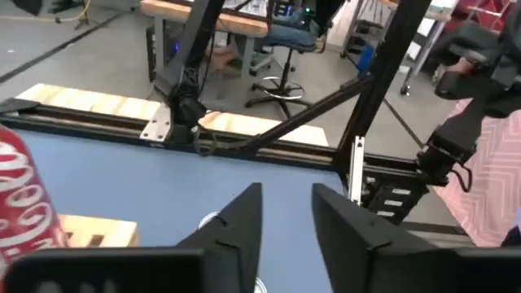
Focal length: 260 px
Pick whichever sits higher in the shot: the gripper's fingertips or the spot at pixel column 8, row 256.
The gripper's fingertips are higher in the shot.
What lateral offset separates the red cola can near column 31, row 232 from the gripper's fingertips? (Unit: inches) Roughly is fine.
It comes to 5 in left.
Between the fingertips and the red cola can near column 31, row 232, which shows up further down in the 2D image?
In the 2D image, the red cola can near column 31, row 232 appears further down.
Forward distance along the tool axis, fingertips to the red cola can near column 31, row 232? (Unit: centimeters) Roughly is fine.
2 cm along the approach axis.
